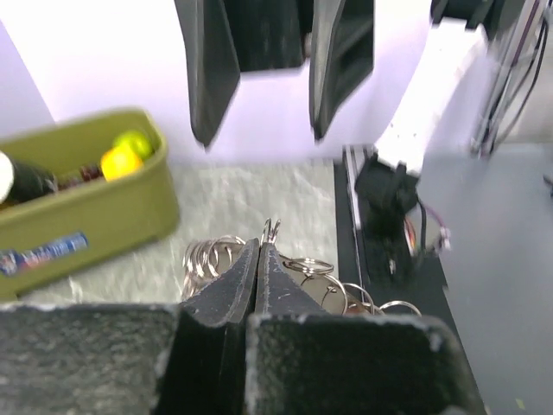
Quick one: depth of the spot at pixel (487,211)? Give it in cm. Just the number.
60.8
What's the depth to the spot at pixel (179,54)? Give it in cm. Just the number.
70.5
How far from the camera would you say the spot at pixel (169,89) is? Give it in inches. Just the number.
29.8
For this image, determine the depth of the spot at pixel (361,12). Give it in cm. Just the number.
16.6
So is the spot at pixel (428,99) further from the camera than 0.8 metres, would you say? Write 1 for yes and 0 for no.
0
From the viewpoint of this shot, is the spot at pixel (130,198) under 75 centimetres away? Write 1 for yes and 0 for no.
1
